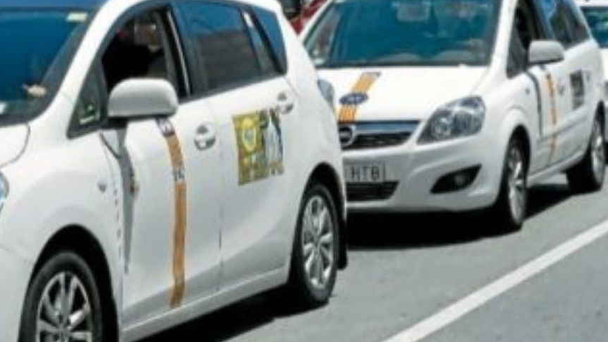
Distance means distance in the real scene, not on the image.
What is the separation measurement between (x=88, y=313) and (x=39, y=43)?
3.98ft

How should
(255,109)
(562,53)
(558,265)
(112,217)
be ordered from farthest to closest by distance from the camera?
(562,53)
(558,265)
(255,109)
(112,217)

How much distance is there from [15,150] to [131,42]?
51.6 inches

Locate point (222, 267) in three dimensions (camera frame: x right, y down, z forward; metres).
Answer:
(-0.36, 0.43, 9.18)

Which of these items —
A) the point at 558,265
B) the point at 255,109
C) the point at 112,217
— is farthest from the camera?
the point at 558,265

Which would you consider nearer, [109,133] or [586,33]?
[109,133]

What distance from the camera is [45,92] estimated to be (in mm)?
8113

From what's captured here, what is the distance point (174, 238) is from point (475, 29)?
6.31m

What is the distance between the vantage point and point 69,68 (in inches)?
325

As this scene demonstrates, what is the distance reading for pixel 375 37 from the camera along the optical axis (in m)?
14.9

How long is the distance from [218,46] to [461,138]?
4.00 m

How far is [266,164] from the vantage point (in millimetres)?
9636

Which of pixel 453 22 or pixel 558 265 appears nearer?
pixel 558 265

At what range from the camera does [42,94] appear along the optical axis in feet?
26.6

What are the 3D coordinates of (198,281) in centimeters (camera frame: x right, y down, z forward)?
(-46, 48, 895)

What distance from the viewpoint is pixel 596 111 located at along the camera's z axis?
1646cm

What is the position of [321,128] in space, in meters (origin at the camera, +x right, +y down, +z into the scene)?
(0.09, -0.22, 10.44)

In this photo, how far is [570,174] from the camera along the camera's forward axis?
16.6m

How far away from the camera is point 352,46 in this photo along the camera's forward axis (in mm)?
14817

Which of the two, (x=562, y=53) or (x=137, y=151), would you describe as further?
(x=562, y=53)

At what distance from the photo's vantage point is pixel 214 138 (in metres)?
9.08

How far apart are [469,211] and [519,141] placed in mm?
670

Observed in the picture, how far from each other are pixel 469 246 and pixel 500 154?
67 centimetres
